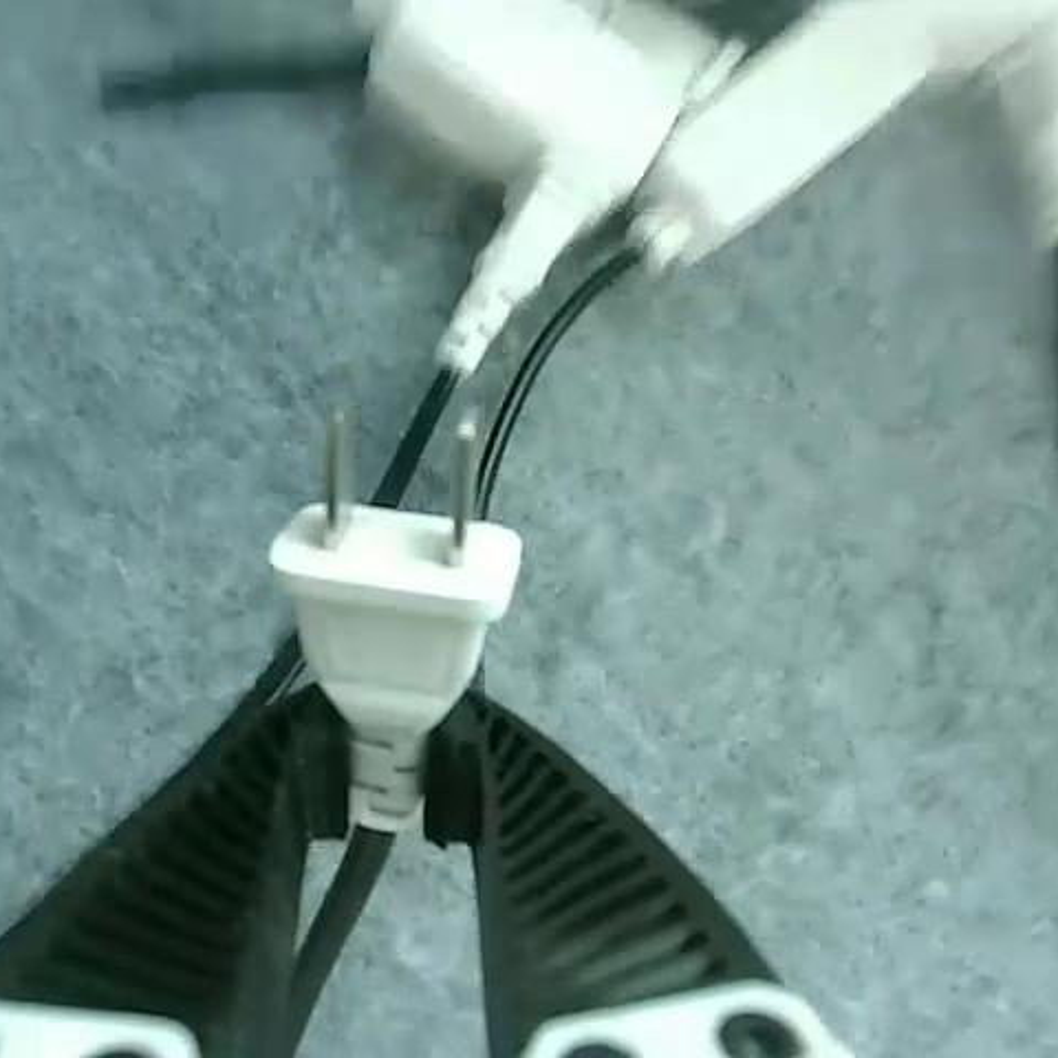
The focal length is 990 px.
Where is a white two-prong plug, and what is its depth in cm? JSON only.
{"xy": [400, 594], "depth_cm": 9.6}
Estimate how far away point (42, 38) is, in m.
0.171
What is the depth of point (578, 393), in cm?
18.4
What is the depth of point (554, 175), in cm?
16.1
